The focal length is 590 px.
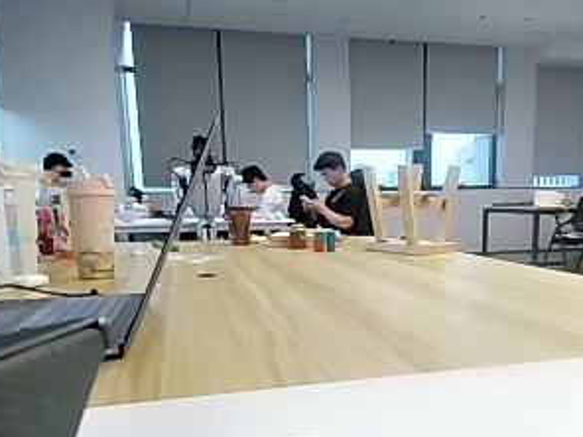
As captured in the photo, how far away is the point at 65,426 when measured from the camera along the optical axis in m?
0.075

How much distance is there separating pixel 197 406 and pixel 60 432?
0.272m

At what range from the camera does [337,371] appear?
1.616ft

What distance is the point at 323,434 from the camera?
0.962ft

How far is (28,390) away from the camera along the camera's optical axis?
6.8 centimetres

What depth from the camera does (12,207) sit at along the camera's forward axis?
3.060 feet

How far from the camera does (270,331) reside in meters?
0.631

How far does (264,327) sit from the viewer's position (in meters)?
0.642

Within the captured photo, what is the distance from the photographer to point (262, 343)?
58.6 cm

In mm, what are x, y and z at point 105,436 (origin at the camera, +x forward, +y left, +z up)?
(300, 94, -111)

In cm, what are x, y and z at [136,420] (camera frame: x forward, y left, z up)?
(31.9, 8.3, -11.0)

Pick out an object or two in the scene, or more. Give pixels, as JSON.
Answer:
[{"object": "wooden table", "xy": [341, 306]}, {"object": "laptop", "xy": [26, 325]}]
